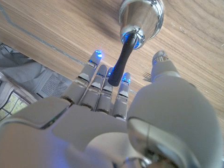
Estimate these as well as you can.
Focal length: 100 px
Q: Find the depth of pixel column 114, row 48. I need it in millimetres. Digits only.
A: 266
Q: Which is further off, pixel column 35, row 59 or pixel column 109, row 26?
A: pixel column 35, row 59
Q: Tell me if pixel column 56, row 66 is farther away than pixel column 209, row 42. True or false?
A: true
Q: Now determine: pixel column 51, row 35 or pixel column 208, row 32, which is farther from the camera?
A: pixel column 51, row 35
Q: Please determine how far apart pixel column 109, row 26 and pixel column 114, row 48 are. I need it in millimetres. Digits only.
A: 56
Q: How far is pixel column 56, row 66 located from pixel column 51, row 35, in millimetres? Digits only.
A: 223
